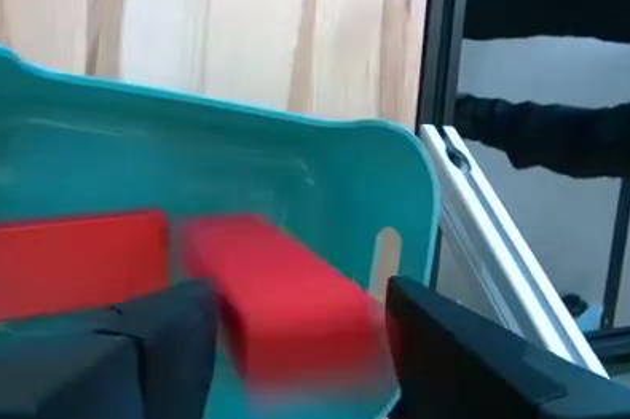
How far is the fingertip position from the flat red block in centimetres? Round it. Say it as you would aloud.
Nine centimetres.

